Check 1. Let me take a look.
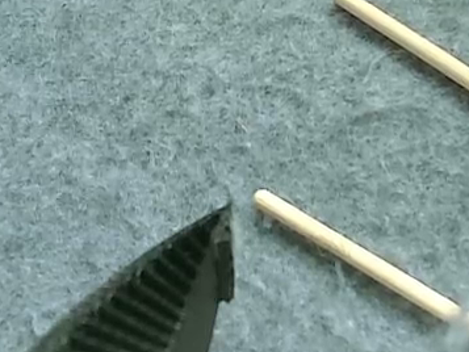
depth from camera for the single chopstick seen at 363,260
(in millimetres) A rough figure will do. 166 mm
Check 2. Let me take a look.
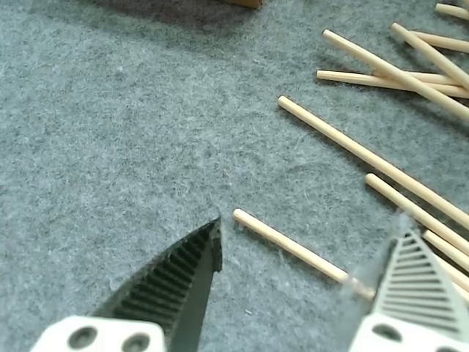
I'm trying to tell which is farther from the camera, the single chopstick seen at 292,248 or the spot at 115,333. the single chopstick seen at 292,248
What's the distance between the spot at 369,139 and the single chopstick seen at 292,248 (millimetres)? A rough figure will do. 73 mm
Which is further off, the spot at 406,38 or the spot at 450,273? the spot at 406,38
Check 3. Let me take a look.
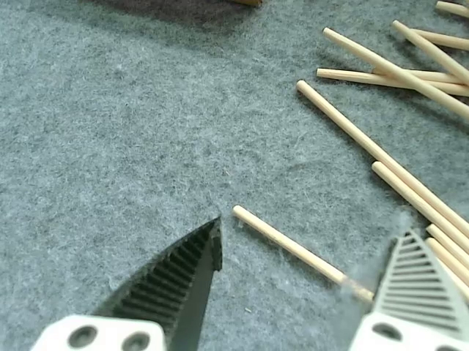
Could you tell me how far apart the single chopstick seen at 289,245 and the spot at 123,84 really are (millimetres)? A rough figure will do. 143 mm
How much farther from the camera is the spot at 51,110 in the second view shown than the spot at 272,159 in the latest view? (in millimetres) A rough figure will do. 30 mm
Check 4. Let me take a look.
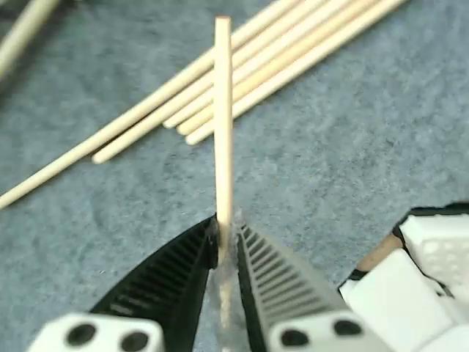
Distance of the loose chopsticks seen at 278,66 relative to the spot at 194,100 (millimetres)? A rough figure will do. 39 mm
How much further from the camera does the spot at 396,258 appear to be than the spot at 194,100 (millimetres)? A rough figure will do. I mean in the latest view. 47 mm
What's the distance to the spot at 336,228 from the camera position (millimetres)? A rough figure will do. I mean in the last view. 191 mm
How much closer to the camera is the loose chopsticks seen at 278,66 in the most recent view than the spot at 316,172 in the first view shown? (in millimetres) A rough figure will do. 37 mm
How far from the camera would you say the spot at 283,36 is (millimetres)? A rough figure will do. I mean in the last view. 136 mm
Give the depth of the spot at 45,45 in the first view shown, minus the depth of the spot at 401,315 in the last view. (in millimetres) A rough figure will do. 30 mm
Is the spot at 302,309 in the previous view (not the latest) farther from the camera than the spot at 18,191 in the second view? no
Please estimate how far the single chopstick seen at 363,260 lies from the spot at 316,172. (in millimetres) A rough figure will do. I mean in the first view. 30 mm
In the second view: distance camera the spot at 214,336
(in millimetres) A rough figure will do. 162 mm
